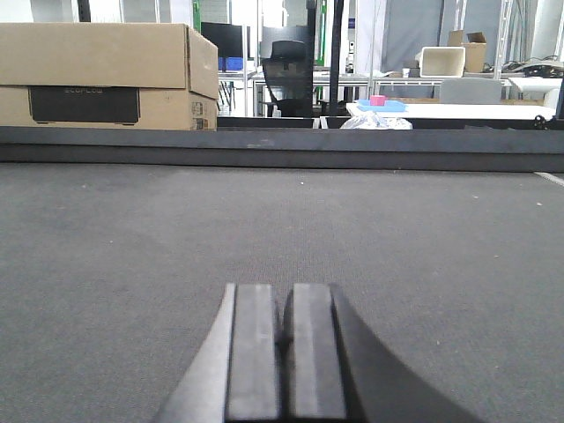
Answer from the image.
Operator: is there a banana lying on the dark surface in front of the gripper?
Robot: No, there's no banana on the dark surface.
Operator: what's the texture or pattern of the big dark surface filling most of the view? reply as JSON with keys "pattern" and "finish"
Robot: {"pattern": "plain with fine speckles", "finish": "matte"}
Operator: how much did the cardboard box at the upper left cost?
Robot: Can't tell from the photo.
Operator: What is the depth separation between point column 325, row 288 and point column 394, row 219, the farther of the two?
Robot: 52.7cm
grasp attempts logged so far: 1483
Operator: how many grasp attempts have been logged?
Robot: 1483 grasp attempts
